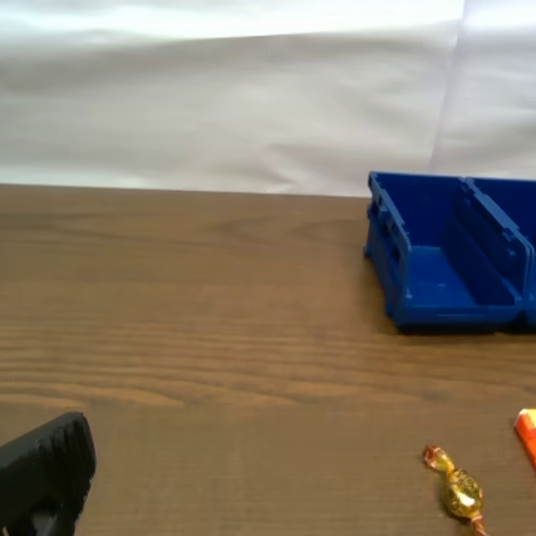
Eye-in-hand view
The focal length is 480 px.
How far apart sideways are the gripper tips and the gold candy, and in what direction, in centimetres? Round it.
7 cm right
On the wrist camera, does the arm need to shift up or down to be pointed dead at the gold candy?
down
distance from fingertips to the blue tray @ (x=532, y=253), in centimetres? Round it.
~32 cm
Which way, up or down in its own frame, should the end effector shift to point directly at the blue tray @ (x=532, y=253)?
down
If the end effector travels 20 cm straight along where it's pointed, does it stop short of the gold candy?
no
